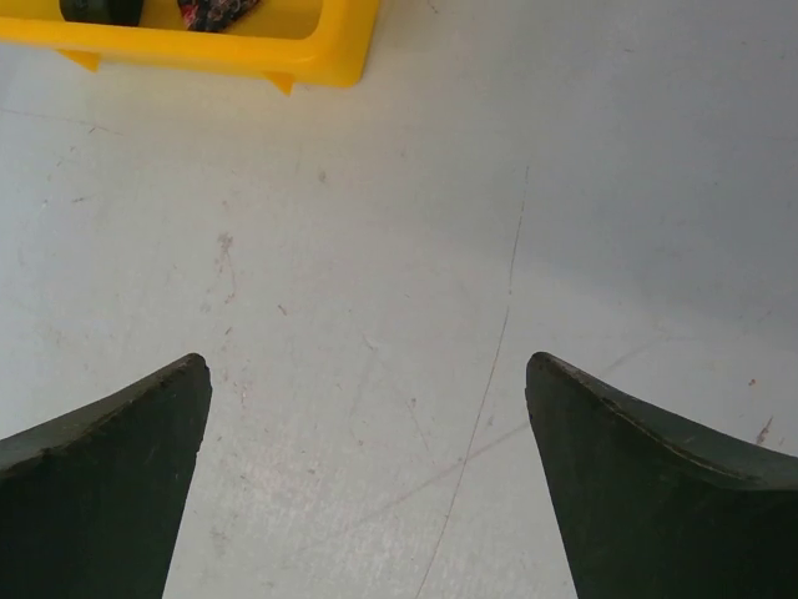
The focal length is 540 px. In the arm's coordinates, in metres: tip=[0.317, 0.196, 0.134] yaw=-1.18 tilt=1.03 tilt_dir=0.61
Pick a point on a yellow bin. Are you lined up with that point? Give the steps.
Yellow bin: pixel (298, 50)
Going straight down, the gripper lands at: (458, 361)
Gap right in the image: about -0.055 m
Gap up in the image: about 0.140 m
Image right, in the arm's axes = (cos(yaw), sin(yaw)) = (cos(-1.18), sin(-1.18)) = (0.381, -0.925)
Image up, in the arm's axes = (-sin(yaw), cos(yaw)) = (0.925, 0.381)
Move = gap right * image right + gap up * image up = -0.055 * (0.381, -0.925) + 0.140 * (0.925, 0.381) = (0.109, 0.104) m
New position = tip + move = (0.317, 0.196) + (0.109, 0.104) = (0.426, 0.300) m
Distance to move = sqrt(0.109^2 + 0.104^2) = 0.151 m
Lined up (within 0.02 m)? 0.151 >= 0.02, so no
